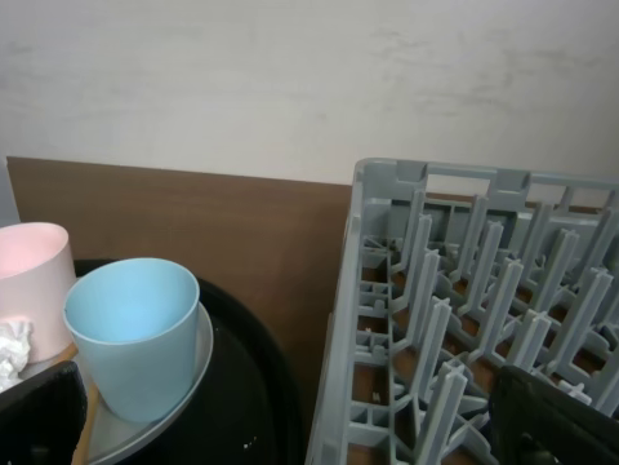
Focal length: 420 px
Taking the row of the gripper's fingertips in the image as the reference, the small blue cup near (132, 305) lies above it.
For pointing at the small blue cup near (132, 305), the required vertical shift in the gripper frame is down.
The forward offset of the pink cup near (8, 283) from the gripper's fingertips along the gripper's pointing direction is 15.1 centimetres.
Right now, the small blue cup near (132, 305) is 20.9 centimetres from the gripper tips.
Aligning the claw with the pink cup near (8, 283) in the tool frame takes 17.2 centimetres to the left and 6.7 centimetres down.
